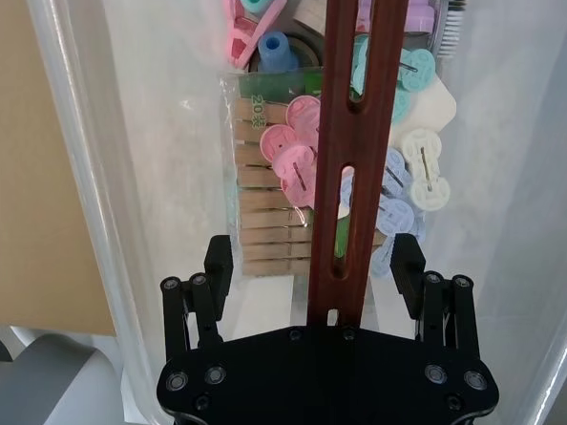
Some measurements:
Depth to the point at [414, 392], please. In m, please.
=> 0.105 m.
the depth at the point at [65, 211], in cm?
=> 37.8 cm.
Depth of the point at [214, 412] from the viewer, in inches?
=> 4.0 in.
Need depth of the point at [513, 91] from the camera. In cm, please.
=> 24.3 cm.
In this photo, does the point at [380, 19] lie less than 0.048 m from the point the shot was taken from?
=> No.
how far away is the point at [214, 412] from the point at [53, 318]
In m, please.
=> 0.442 m.
